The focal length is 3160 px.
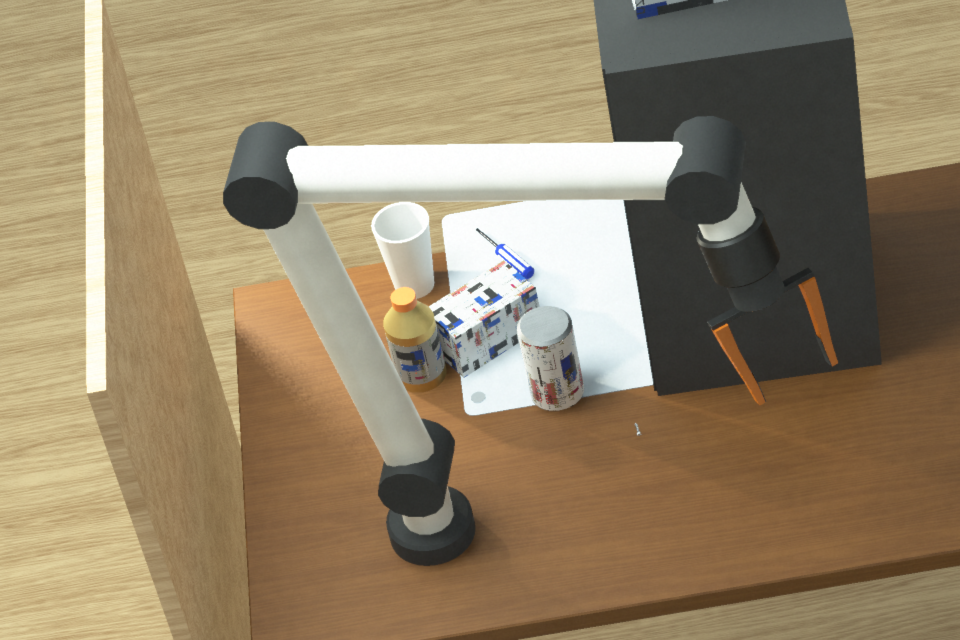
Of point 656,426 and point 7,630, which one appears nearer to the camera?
point 656,426

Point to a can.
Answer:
[550, 358]

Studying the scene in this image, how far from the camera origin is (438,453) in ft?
11.78

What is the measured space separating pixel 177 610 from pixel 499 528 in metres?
0.41

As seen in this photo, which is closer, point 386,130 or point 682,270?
point 682,270

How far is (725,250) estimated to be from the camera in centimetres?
329.2

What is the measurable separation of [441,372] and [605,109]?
5.268 ft

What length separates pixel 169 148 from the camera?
5.48 meters

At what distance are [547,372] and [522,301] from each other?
0.14 metres

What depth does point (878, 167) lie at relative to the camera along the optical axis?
17.012 feet

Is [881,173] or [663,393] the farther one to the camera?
[881,173]

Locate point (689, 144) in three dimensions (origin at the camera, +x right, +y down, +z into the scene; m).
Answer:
(0.217, -0.181, 3.264)

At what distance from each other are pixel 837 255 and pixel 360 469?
62.8 cm

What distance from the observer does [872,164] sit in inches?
204.42

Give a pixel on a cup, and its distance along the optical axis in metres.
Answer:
(406,246), 3.894 metres

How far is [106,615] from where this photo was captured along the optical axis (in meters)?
4.76

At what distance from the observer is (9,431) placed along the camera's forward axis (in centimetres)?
506.3

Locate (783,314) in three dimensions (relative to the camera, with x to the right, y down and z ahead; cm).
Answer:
(35.6, -0.6, 370.6)

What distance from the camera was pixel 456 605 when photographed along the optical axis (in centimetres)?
361.7
